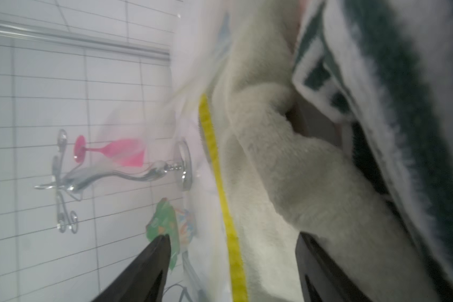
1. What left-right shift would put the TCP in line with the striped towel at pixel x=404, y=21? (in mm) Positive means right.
44
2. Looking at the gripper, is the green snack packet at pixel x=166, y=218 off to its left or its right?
left
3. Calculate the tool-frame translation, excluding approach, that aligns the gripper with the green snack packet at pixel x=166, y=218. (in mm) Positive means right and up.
[-176, -281]
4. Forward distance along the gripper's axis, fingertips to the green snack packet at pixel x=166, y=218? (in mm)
266
